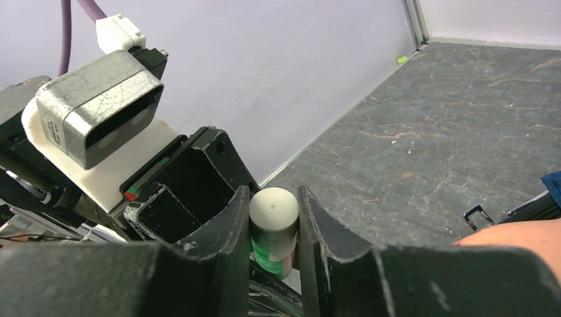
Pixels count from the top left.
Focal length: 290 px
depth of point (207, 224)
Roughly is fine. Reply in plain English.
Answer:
I'd estimate 0.09 metres.
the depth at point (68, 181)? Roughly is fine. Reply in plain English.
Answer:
Around 0.19 metres.
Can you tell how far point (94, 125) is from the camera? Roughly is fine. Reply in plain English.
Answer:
Around 0.10 metres.
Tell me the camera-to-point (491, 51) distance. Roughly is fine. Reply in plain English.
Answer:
0.62 metres from the camera.
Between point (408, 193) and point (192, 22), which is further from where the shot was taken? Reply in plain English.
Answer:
Point (192, 22), by depth.
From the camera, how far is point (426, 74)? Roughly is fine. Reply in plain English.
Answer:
0.68 metres, roughly.
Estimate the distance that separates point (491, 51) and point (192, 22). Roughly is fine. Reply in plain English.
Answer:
roughly 0.65 metres
